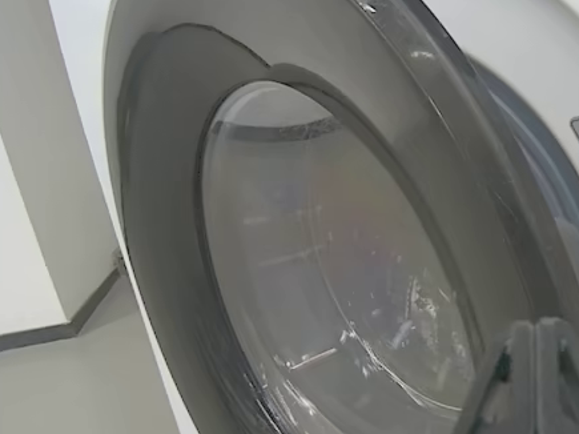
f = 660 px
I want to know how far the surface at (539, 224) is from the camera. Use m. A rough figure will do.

0.2 m

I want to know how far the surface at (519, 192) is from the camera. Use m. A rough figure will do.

0.2 m

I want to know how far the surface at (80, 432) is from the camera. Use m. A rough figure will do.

1.3 m

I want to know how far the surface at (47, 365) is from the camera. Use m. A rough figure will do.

1.7 m

